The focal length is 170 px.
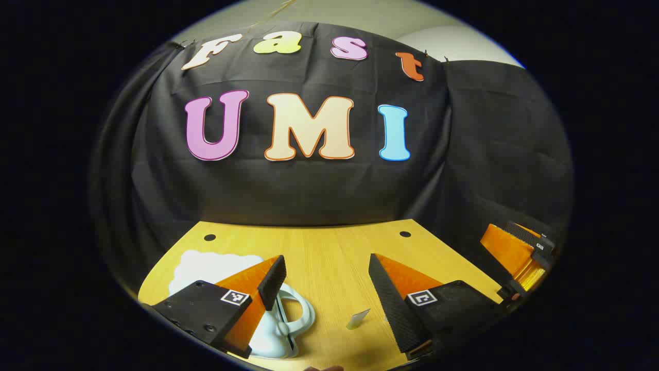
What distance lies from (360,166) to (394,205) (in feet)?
0.911

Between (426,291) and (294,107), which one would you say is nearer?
(426,291)

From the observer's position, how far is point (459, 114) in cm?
59.2

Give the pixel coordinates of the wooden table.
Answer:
(329,257)

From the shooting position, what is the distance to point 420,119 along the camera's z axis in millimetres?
648

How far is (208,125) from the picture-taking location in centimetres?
47.7

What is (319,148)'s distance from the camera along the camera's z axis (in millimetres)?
600

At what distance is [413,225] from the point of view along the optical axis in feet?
2.312

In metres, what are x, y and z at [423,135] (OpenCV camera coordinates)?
(0.451, -0.286, 0.658)

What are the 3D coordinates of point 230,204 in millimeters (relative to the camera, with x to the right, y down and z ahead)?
(-411, 77, 600)

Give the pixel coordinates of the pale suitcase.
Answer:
[288, 319]

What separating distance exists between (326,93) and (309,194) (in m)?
0.465

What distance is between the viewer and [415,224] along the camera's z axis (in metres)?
0.717

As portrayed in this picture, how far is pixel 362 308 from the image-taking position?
0.904 ft

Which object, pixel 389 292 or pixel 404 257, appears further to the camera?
pixel 404 257

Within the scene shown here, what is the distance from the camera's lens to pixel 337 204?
676 millimetres

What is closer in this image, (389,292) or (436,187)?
(389,292)

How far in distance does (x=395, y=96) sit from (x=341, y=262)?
0.792m

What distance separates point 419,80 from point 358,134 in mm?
541
